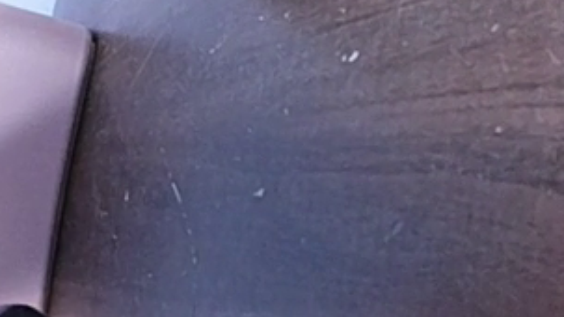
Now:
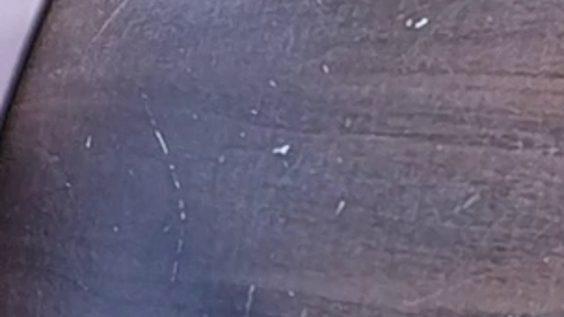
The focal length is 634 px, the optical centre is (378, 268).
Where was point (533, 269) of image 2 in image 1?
[449, 292]
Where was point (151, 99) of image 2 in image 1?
[167, 153]
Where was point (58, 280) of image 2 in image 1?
out of view
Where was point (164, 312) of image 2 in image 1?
out of view
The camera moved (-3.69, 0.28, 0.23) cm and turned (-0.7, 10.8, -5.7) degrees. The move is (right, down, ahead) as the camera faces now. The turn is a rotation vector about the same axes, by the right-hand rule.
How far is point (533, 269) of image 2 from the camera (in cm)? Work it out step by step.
Match in image 1: (449, 292)
Lens distortion: small
Without the rotation = (449, 292) rotated by (0.7, -10.8, 5.7) degrees = (327, 285)
Parallax in x = 327 - 533 = -206 px
Pixels from centre = 327 - 378 = -51 px
Depth = (focal length · move right - pixels from centre · move ahead) / parallax = (634 · (-3.69) - (-51) · 0.23) / (-206) = (-2339.46 - (-11.73)) / (-206) = -2327.73 / (-206) = 11.3 cm
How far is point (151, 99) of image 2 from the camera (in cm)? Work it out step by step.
Match in image 1: (167, 153)
Lens distortion: too large to triangulate
Estimated depth ≈ 20.6 cm
